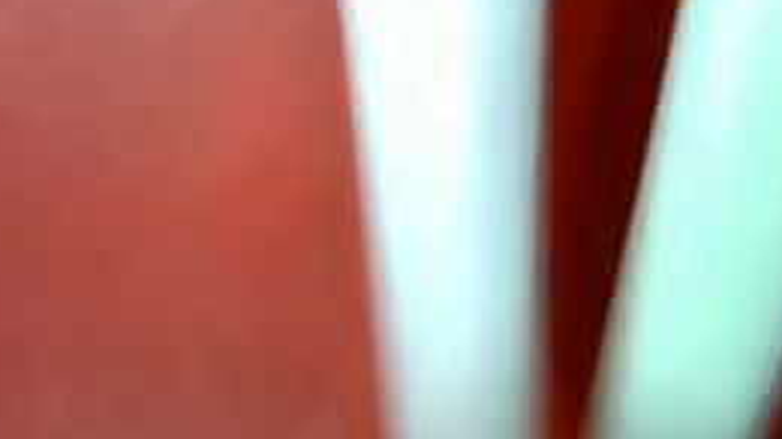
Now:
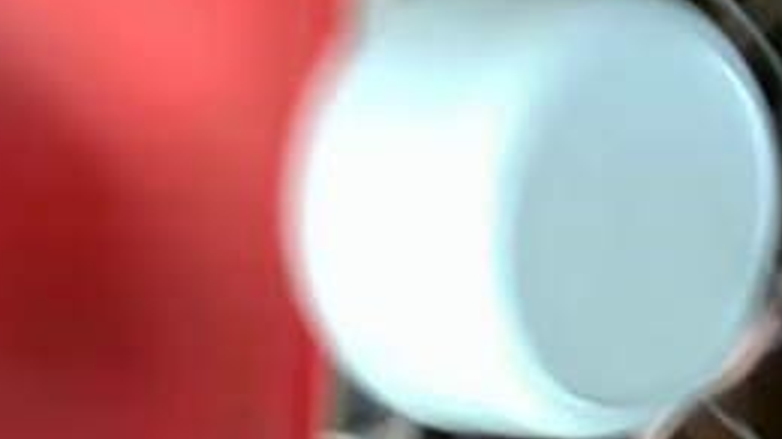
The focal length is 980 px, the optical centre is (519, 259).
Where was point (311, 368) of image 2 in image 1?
out of view
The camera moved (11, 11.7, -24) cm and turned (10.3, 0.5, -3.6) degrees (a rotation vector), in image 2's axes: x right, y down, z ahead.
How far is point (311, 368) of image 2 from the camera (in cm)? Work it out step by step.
In image 1: out of view, so can't triangulate
Depth ≈ 33.4 cm
